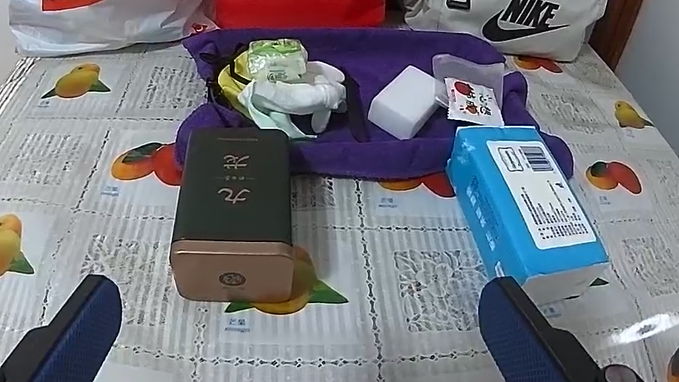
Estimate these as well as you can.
which one's actually smaller, the white sponge or the blue tissue pack?
=> the white sponge
What horizontal direction, left or right, takes the blue tissue pack to the purple towel at [371, 57] in this picture?
=> left
Say whether the white sponge appears up or down from the blue tissue pack in the image.
=> up
in this photo, which way does the white sponge have to slide to end up at the blue tissue pack: right or left?
=> right
In terms of distance from the camera, is the blue tissue pack closer or farther than the purple towel at [371, 57]?
=> closer
To get the blue tissue pack to the purple towel at [371, 57], which way does it have to go in the frame: down or up?
=> up
